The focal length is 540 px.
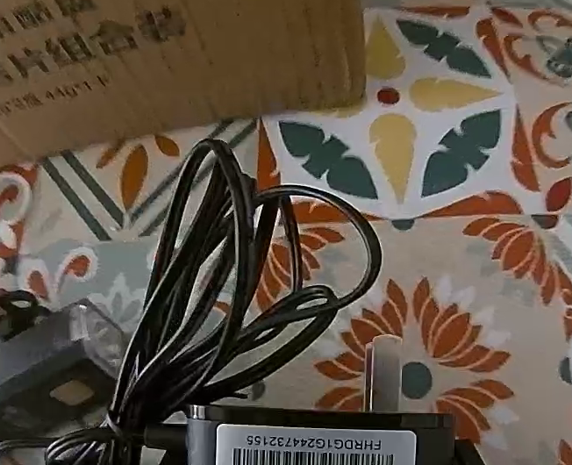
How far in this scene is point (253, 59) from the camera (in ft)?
0.52

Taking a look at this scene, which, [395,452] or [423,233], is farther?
[423,233]

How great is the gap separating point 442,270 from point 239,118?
0.288 feet

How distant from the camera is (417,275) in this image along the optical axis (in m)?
0.15

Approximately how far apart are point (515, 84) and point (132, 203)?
0.14 metres

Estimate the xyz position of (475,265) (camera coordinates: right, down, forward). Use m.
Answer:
(0.055, 0.009, 0.152)

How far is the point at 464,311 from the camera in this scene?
0.15m

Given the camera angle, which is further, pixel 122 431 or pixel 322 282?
pixel 322 282

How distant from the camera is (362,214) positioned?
16.6cm

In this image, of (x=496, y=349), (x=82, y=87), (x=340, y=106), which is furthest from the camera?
(x=340, y=106)

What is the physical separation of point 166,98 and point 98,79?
2.4 centimetres

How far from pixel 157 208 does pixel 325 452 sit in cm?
11.4

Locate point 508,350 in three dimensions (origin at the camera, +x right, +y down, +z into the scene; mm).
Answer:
(62, 32, 139)

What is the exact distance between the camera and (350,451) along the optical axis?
90 millimetres

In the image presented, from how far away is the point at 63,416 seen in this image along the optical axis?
144mm

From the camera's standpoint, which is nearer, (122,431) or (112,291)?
(122,431)

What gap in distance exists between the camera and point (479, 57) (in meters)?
0.19

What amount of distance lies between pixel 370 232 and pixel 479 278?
0.115 feet

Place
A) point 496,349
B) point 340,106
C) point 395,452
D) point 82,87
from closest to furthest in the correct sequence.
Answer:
point 395,452, point 496,349, point 82,87, point 340,106

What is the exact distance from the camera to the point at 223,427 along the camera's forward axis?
0.304ft

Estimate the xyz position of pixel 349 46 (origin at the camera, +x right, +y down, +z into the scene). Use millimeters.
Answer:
(18, -57, 156)

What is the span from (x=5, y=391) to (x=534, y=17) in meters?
0.23

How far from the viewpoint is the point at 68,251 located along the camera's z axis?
0.591 ft
